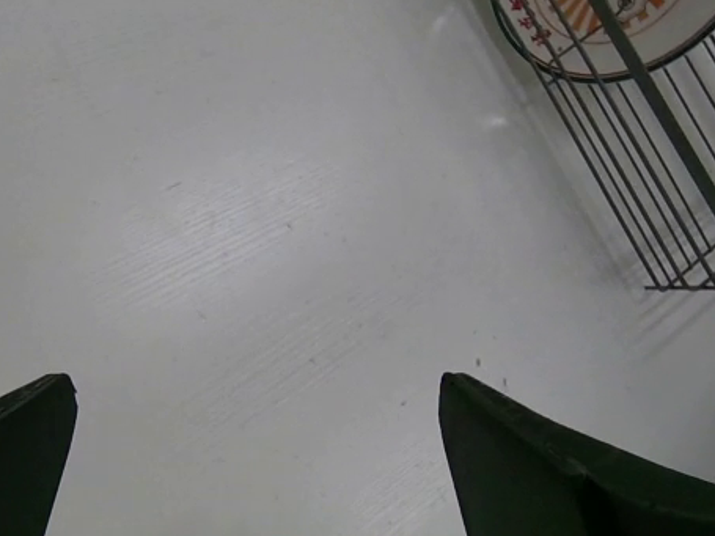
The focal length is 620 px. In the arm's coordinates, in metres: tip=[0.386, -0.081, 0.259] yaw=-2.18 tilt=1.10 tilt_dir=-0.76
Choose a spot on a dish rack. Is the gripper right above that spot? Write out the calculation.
Dish rack: at (674, 145)
Where the gripper would land: (153, 418)
Gap right in the picture: about 0.328 m
Gap up in the picture: about 0.178 m
Picture right, in the arm's axes = (cos(yaw), sin(yaw)) = (cos(-2.18), sin(-2.18)) = (-0.572, -0.820)
Picture up, in the arm's axes = (-sin(yaw), cos(yaw)) = (0.820, -0.572)
Move = gap right * picture right + gap up * picture up = 0.328 * (-0.572, -0.820) + 0.178 * (0.820, -0.572) = (-0.042, -0.371) m
Goal = tip + move = (0.386, -0.081) + (-0.042, -0.371) = (0.344, -0.452) m
Length of the move = sqrt((-0.042)^2 + (-0.371)^2) = 0.373 m
Lined up (within 0.02 m)? 0.373 >= 0.02, so no
